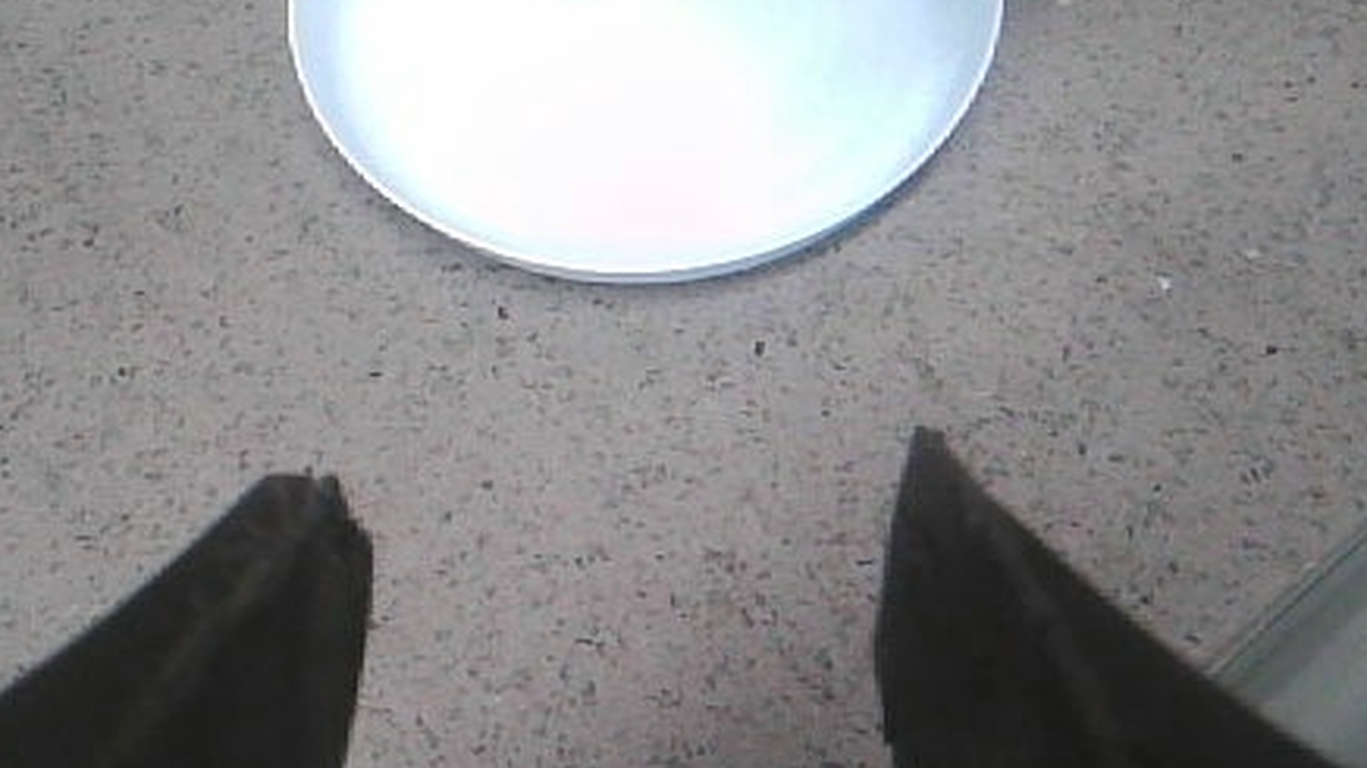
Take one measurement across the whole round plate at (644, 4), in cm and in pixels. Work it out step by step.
Physical size ≈ 18.1 cm
Edges: (290, 7), (998, 7)
Size in the image = 998 - 290 = 708 px
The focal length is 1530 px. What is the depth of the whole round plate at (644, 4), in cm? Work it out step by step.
Depth = focal length · physical size / size in the image = 1530 · 18.1 / 708 = 39.1 cm
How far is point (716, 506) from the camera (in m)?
0.335
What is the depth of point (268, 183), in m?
0.390
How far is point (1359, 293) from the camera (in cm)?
35.5
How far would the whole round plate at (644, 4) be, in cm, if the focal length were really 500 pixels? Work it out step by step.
Depth = focal length · physical size / size in the image = 500 · 18.1 / 708 = 12.8 cm
